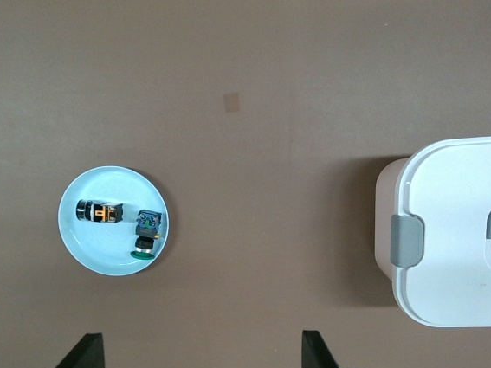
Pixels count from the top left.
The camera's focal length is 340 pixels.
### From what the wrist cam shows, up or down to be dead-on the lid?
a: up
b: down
a

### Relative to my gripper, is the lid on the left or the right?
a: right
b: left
a

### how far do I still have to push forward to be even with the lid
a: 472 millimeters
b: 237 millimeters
b

